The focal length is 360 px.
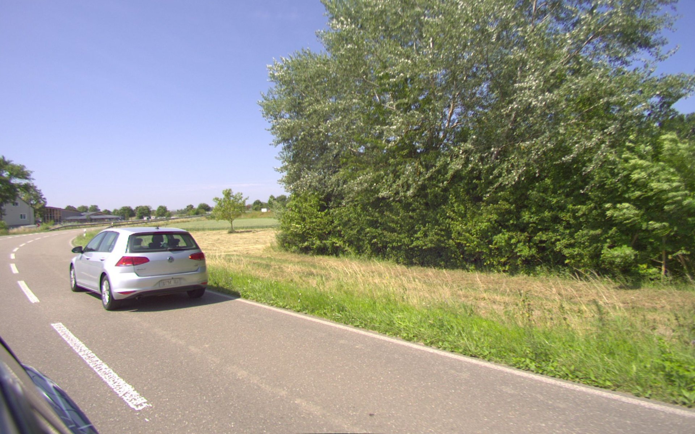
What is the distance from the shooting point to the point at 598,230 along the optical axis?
10.7 m

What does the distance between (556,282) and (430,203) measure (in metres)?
5.24

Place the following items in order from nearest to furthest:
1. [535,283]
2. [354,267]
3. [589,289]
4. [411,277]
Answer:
[589,289]
[535,283]
[411,277]
[354,267]

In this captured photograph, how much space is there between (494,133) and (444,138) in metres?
1.89

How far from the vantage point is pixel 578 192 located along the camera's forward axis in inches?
458

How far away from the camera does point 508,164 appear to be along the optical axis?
40.2 feet

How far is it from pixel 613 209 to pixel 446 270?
5.84 meters

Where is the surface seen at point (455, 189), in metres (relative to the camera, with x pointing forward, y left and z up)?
(13.50, -4.23, 0.94)

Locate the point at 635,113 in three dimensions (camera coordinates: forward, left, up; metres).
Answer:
(10.85, -8.81, 2.98)

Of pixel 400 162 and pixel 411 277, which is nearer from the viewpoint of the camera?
pixel 411 277

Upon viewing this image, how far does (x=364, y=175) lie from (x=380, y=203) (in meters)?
1.92

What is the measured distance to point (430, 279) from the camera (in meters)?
13.4

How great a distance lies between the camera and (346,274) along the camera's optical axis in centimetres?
1464

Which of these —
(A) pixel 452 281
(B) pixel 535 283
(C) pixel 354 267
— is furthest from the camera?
(C) pixel 354 267

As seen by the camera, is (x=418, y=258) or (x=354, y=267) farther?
(x=354, y=267)

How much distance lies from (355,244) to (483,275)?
6.61 m

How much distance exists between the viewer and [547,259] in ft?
44.7

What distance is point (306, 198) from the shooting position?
68.4 feet

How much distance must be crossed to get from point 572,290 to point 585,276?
1.77 meters

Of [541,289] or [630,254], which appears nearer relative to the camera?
[630,254]

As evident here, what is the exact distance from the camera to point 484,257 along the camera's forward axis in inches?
539

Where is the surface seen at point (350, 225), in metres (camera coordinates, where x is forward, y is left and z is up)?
(17.60, -0.40, -0.48)

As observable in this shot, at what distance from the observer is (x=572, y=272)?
11553 mm
